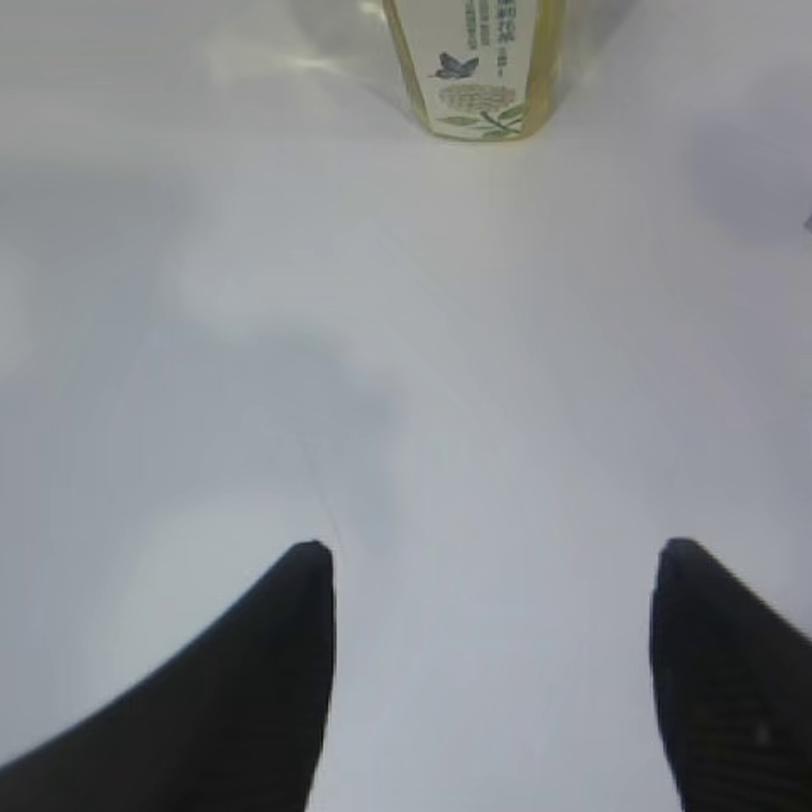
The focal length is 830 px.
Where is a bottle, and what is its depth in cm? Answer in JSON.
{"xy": [477, 58], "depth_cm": 28.0}
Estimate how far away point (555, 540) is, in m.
0.346
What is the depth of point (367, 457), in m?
0.351
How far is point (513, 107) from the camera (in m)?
0.323
